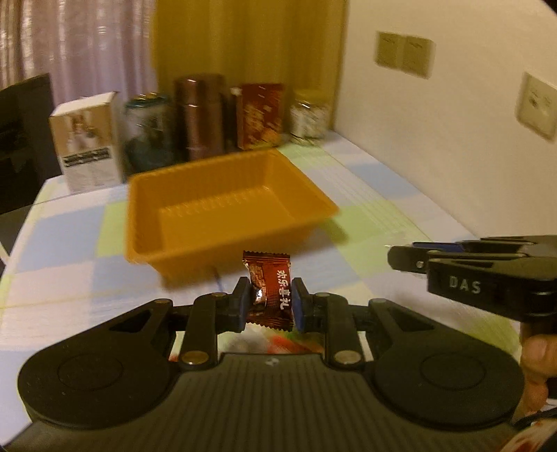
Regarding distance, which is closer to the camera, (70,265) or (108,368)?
(108,368)

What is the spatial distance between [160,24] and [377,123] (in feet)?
1.910

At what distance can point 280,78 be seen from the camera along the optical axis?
616mm

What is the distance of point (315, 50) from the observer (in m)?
0.595

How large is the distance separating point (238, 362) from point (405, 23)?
0.666m

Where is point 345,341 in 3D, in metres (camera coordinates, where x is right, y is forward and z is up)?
(0.021, 0.068, -0.036)

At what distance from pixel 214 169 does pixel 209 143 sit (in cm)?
14.4

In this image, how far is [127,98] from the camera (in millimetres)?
1111

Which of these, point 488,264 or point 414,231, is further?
point 414,231

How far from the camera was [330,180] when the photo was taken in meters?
0.524

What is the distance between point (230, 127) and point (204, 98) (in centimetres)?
11.5

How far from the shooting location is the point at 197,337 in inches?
2.78

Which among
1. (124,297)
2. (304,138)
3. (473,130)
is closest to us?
(124,297)

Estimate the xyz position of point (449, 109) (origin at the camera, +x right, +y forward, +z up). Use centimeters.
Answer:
(35.4, 39.3, 22.2)

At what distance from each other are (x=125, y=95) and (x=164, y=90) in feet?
2.793

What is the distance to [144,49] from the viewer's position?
3.267ft

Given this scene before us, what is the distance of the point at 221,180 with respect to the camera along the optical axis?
1.485 feet

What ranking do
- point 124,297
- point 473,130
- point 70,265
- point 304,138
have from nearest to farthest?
point 124,297, point 70,265, point 473,130, point 304,138

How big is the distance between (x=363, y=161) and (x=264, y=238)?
41.3 cm

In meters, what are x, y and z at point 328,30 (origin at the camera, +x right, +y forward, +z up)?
(0.156, 0.567, 0.527)

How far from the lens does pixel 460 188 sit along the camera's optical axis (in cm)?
42.2

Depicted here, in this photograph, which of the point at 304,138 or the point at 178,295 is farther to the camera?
the point at 304,138

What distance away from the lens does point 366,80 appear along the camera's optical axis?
0.585 meters
